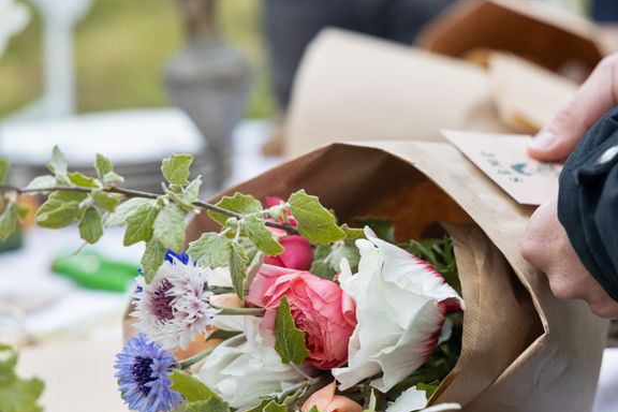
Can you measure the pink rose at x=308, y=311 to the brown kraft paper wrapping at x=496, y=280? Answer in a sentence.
The segment joining the pink rose at x=308, y=311 and the brown kraft paper wrapping at x=496, y=280 has a length of 10.3 cm.
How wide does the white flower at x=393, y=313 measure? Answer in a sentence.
A gripper closing on the white flower at x=393, y=313 needs an opening of about 7.4 cm.
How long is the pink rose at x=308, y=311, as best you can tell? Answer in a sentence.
The object referred to as the pink rose at x=308, y=311 is roughly 6.1 cm long.
